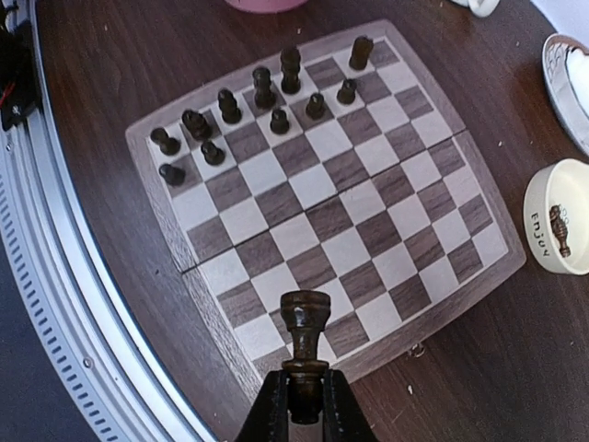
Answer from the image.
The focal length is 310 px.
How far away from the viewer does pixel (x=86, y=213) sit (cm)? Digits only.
26.2
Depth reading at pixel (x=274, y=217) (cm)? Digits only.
24.3
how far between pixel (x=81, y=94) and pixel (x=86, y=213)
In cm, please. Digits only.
14.3
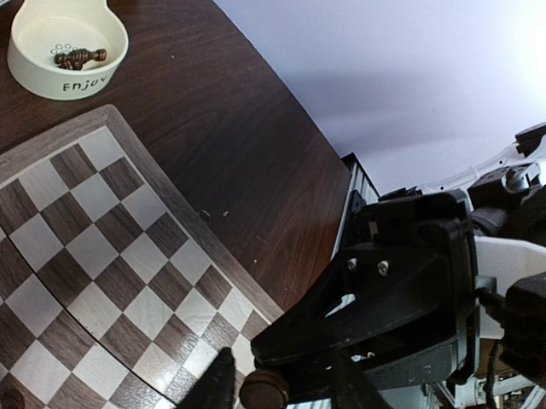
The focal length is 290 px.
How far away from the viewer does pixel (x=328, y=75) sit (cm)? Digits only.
56.9
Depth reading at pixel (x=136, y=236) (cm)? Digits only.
20.4
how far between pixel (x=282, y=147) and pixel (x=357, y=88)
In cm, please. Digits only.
25.9
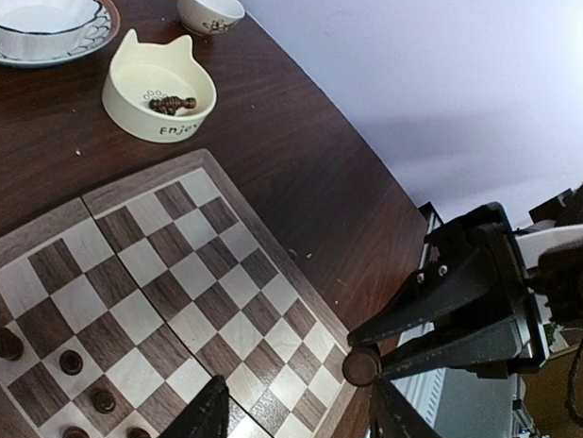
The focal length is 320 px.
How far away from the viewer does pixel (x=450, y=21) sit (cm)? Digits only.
49.4
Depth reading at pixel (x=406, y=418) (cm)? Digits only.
6.4
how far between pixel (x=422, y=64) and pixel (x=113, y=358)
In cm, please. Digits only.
68.7
